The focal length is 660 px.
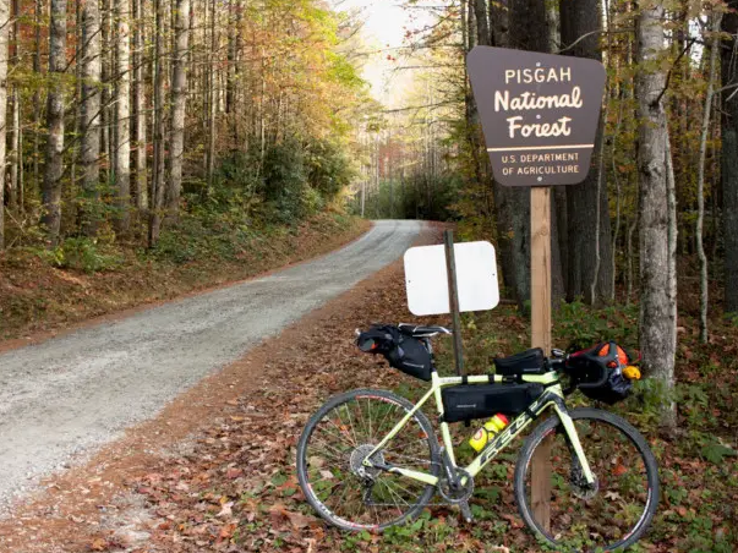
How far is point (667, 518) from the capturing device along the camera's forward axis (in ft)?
15.0

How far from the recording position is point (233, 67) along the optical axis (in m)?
26.6

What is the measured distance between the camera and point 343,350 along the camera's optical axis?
10.2 meters

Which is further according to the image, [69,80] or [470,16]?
[470,16]

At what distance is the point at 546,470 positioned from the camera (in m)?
4.27

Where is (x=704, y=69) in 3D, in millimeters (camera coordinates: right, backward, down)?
(7691, -15161, -4761)

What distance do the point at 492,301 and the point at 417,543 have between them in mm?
1642

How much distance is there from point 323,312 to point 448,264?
886cm

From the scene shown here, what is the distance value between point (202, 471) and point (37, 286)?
361 inches

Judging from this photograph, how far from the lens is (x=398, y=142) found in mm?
68480

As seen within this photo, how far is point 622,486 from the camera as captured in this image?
4.49 meters

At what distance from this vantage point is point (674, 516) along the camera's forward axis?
4.59m

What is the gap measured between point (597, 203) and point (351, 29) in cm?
3110

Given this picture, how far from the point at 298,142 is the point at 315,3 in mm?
7300

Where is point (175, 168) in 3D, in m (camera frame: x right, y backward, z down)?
(-6.12, -20.67, -3.43)

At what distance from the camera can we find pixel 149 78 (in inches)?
963

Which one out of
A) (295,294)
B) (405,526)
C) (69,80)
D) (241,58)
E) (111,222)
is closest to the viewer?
(405,526)

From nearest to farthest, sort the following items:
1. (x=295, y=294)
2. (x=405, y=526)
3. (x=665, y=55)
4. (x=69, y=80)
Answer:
(x=405, y=526) → (x=665, y=55) → (x=69, y=80) → (x=295, y=294)

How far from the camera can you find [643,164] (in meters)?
5.89

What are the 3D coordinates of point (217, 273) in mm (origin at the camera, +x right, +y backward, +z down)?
(-4352, -18745, -88)

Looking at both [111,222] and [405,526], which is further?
[111,222]

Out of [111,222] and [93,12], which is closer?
[93,12]

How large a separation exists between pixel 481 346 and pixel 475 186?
5.71m
